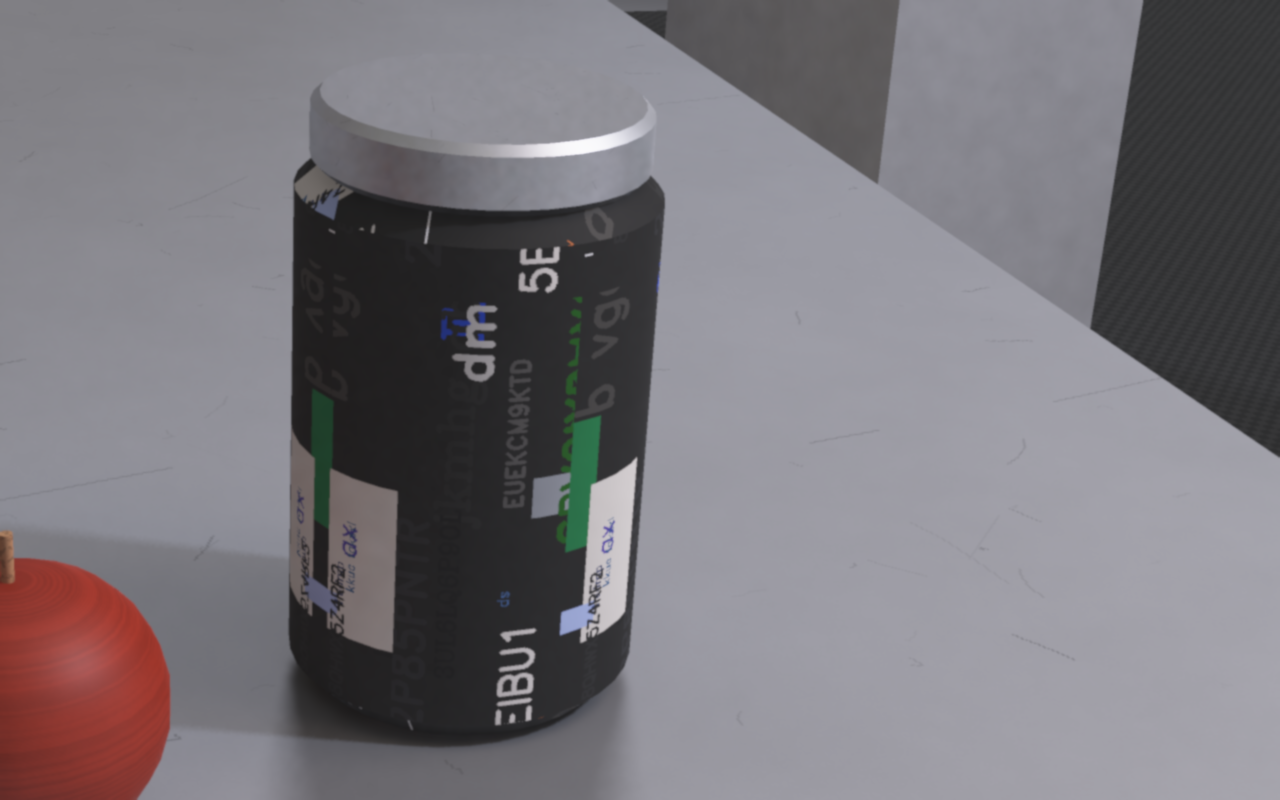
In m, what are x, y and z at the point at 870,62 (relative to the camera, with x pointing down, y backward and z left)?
(-0.384, -2.555, -0.262)

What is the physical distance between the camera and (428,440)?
1.515 ft

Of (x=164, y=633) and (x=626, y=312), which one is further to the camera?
(x=164, y=633)

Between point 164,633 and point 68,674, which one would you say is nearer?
point 68,674

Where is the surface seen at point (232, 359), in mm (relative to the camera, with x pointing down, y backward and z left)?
(-12, -682, 124)

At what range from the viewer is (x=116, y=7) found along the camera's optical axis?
3.490 feet

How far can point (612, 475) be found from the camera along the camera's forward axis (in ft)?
1.58

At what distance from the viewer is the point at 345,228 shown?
453mm

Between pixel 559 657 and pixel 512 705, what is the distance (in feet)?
0.05

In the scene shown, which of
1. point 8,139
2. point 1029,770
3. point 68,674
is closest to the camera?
point 68,674

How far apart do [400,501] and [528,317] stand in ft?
0.16

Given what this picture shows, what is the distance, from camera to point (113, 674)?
425 millimetres

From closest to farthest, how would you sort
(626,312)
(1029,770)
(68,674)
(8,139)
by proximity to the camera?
(68,674) < (626,312) < (1029,770) < (8,139)

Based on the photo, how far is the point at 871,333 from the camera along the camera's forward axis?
0.74 meters

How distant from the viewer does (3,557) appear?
1.401ft

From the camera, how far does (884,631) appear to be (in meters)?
0.55

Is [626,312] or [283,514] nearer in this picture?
[626,312]

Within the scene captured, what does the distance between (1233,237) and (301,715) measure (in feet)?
11.61

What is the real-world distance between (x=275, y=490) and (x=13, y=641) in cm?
18.6

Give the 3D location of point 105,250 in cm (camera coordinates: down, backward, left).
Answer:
(-5.1, -76.1, 18.1)

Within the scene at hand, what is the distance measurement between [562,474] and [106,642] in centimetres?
10.1

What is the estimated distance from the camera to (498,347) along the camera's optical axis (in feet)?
1.49
